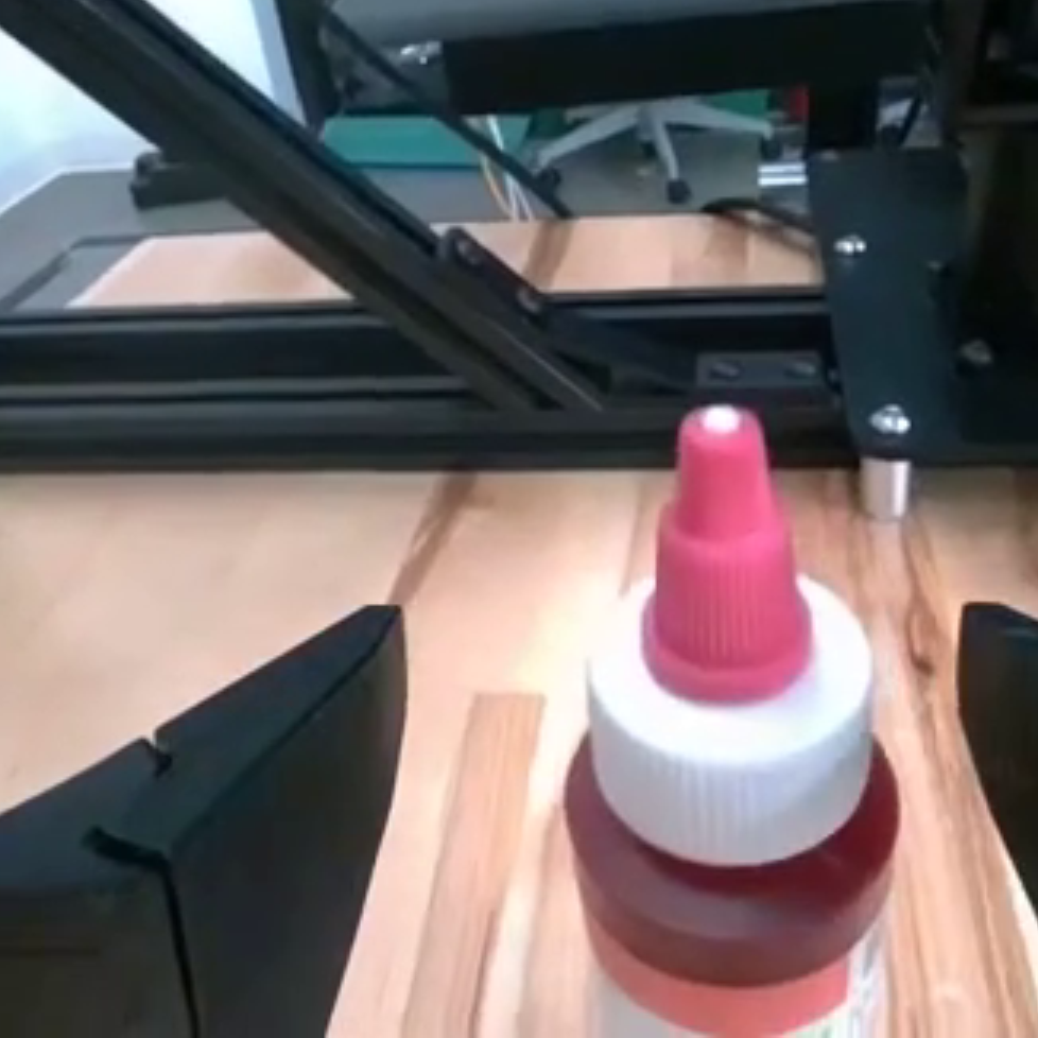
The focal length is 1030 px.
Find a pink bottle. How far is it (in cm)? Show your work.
Location: (730, 788)
Opposite edges: (590, 722), (867, 722)
Apparent span = 867 - 590 = 277 px
Physical span ~ 2.5 cm
Distance from the camera = focal length * physical span / apparent span = 1030 * 2.5 / 277 = 9.3 cm
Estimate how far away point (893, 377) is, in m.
0.267
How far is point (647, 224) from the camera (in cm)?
43.1
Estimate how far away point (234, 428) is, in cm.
29.8
